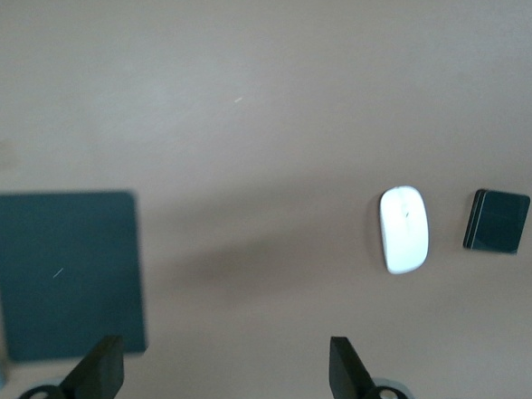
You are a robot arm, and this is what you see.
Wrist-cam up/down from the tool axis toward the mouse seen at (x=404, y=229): up
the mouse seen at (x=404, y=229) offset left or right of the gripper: right by 212 millimetres
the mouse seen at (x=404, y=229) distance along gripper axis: 293 millimetres
